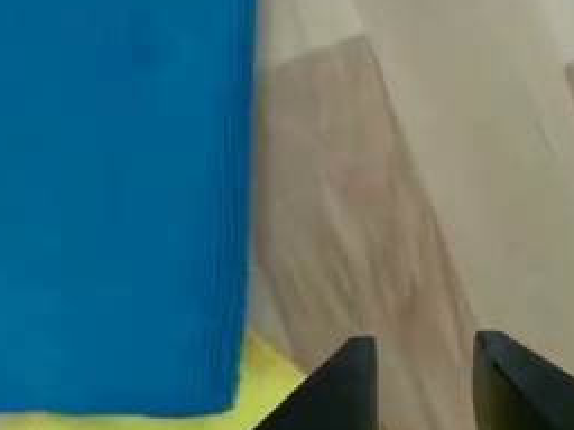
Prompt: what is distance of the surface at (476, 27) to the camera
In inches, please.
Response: About 7.2 inches.

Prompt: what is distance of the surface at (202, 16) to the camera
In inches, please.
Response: About 7.3 inches.

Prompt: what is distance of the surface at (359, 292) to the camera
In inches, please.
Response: About 7.2 inches.

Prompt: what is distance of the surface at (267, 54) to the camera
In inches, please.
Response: About 7.4 inches.

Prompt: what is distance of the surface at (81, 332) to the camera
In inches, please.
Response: About 7.2 inches.

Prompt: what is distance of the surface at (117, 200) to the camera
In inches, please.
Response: About 7.3 inches.

